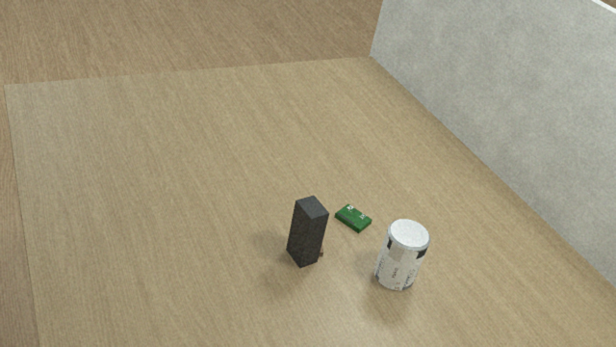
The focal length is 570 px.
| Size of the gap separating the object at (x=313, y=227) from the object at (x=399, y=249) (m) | 0.102 |
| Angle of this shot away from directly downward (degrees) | 52 |
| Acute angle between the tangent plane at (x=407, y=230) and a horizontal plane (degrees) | 0 |
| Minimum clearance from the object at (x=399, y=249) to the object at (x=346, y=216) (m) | 0.076 |
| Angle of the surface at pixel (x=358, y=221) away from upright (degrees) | 89 |
